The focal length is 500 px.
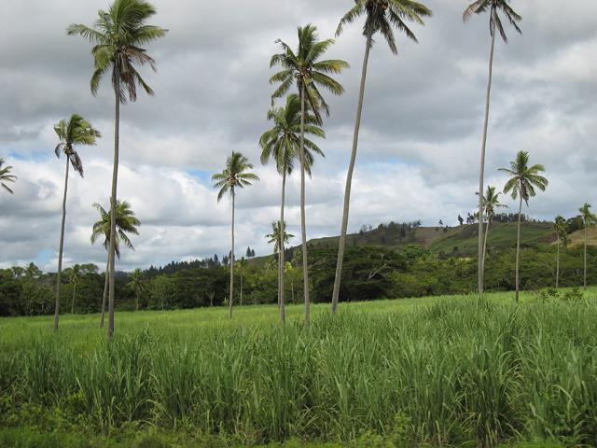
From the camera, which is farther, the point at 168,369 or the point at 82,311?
the point at 82,311

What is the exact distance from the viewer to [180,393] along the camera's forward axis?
7.94 metres

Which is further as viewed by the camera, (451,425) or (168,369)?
(168,369)

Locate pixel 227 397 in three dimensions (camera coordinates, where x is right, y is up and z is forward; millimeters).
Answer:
(-1094, -2652, 7602)

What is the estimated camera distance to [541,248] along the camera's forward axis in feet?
262

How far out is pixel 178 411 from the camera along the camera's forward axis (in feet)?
26.8

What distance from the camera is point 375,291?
67000 millimetres

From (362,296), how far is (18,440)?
202ft

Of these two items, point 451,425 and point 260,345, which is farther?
point 260,345

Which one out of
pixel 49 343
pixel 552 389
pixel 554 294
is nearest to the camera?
pixel 552 389

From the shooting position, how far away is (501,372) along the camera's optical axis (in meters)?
6.84

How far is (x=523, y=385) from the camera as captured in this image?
756 centimetres

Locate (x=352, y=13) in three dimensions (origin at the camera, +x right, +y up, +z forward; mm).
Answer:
(2490, 9766, 23031)

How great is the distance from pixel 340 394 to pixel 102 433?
4048 mm

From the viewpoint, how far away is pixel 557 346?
7453 mm

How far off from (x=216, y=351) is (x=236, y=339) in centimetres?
88

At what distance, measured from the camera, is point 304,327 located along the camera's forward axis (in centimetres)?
1148

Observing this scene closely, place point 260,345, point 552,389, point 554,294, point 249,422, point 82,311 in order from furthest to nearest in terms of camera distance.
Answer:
point 82,311, point 554,294, point 260,345, point 249,422, point 552,389

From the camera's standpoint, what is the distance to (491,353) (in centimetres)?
717

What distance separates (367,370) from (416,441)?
1.34 meters

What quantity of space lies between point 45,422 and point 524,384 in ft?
25.6

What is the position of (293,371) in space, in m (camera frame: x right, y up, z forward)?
(-0.08, -2.33, 7.88)

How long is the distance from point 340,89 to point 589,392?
2261cm
